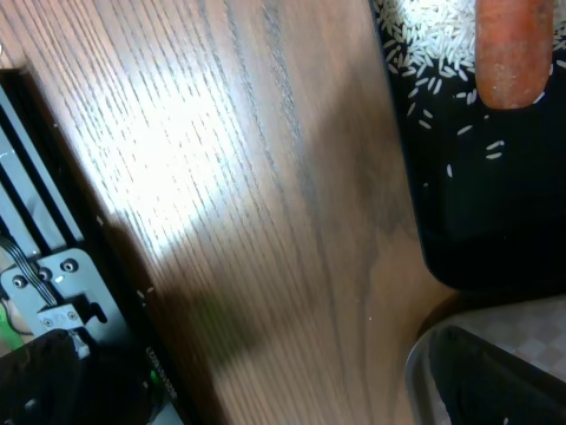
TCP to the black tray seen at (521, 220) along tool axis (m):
0.114
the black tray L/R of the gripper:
right
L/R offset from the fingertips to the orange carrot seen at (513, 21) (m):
right by 0.109
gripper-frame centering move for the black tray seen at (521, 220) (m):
right by 0.149, down by 0.022
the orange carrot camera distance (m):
0.156
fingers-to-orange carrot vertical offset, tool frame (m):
up by 0.074
